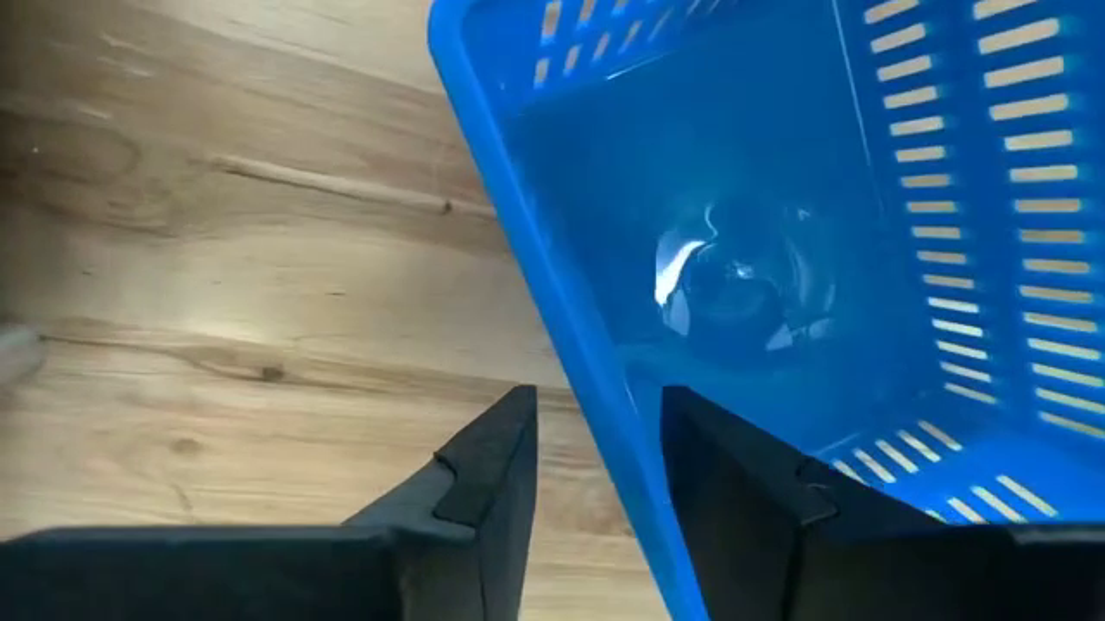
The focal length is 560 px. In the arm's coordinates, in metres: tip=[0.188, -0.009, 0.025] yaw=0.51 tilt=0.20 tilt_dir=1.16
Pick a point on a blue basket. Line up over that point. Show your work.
Blue basket: pixel (791, 173)
Spot straight below the gripper: (608, 412)
Offset right in the image ≈ 0.055 m
Offset up in the image ≈ 0.046 m
Image right, in the arm's axes = (cos(yaw), sin(yaw)) = (cos(0.51), sin(0.51)) = (0.873, 0.488)
Image up, in the arm's axes = (-sin(yaw), cos(yaw)) = (-0.488, 0.873)
Move = offset right × image right + offset up × image up = 0.055 × (0.873, 0.488) + 0.046 × (-0.488, 0.873) = (0.026, 0.067) m
Goal = tip + move = (0.188, -0.009) + (0.026, 0.067) = (0.214, 0.058) m
Length of the move = √(0.026² + 0.067²) = 0.072 m
Lined up before the move (within 0.02 m)? 0.072 ≥ 0.02, so no
